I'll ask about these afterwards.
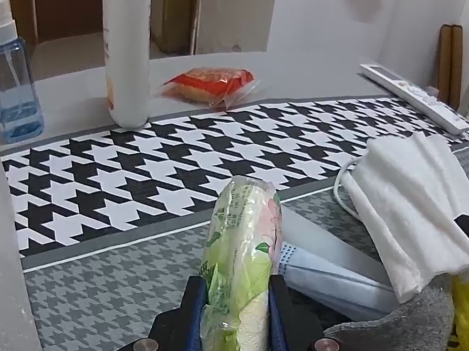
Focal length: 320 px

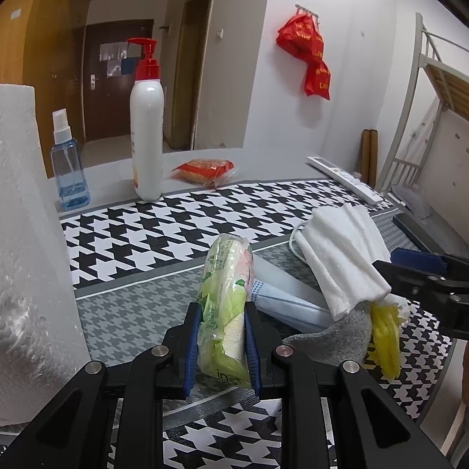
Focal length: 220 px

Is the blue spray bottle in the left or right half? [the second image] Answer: left
